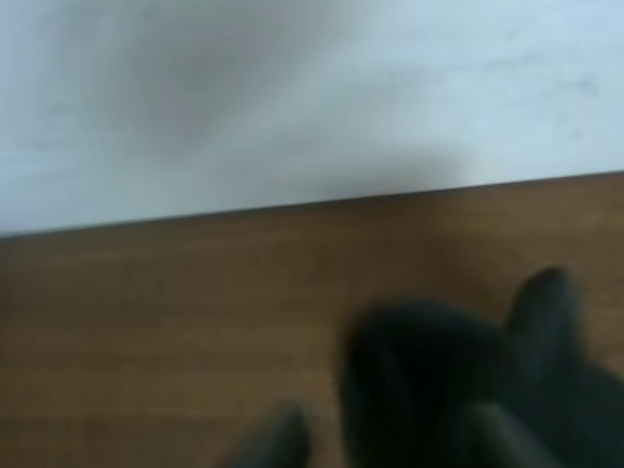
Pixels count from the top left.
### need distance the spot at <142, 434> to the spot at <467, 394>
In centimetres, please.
23.3 cm

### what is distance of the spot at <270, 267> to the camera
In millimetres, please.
389 mm

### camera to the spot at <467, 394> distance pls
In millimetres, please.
274 mm

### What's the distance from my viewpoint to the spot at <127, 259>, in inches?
17.4 in

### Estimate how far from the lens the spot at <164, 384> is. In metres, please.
0.390 m

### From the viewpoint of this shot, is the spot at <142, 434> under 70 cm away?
yes

